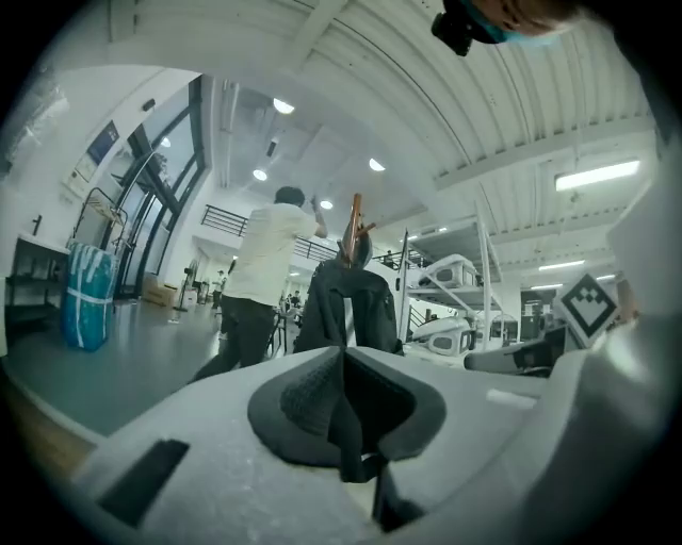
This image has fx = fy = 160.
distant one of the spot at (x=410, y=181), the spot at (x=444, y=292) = the spot at (x=410, y=181)
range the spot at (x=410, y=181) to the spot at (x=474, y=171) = 2.4 ft
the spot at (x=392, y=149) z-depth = 4.2 ft
